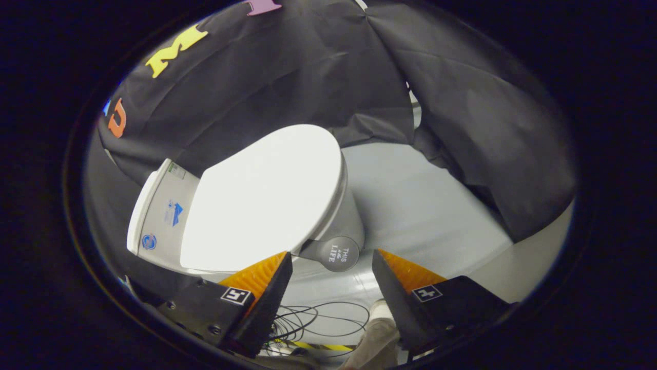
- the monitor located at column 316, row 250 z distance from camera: No monitor in view.
- camera depth of the surface at column 231, row 87: 56cm.
- the pale grey floor located at column 426, row 205 distance to camera: 52cm.
